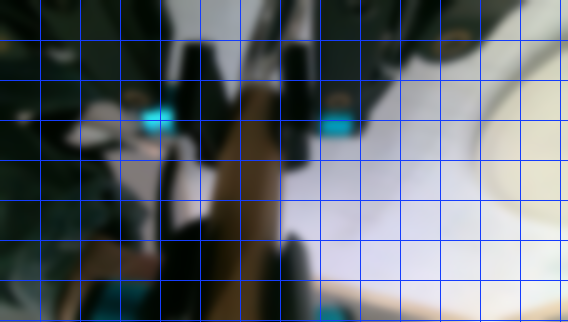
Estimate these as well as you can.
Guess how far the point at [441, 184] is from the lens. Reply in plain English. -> The range from the camera to the point at [441, 184] is 27.1 cm.
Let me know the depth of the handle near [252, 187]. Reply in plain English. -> Relative to the camera, the handle near [252, 187] sits at a depth of 8.3 cm.
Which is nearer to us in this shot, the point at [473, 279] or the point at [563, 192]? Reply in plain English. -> Between the point at [563, 192] and the point at [473, 279], the nearer to the camera turns out to be the point at [563, 192].
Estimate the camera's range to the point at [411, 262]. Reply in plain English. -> Measured from the camera, the point at [411, 262] is 38.2 cm away.
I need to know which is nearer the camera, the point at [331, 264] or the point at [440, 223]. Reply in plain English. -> Out of the point at [331, 264] and the point at [440, 223], closest to the camera is the point at [440, 223].
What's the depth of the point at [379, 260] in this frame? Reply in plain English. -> The distance from the camera to the point at [379, 260] is 39.7 cm.
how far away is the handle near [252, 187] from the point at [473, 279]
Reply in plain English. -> As the crow flies, the point at [473, 279] to the handle near [252, 187] is 42.1 cm.
